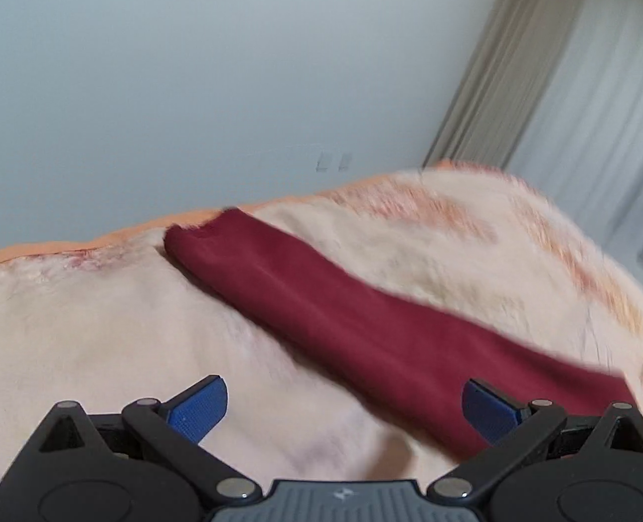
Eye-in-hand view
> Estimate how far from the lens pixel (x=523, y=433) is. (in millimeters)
About 71 millimeters.
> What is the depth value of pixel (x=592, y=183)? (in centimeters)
I'd estimate 190.1 centimeters.
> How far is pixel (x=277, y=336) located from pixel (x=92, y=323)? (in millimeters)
My estimate is 91 millimeters.
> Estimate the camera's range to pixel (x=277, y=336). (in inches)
Roughly 7.1 inches from the viewpoint.
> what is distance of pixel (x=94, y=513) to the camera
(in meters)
Approximately 0.043 meters.
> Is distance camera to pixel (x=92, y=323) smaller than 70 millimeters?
No
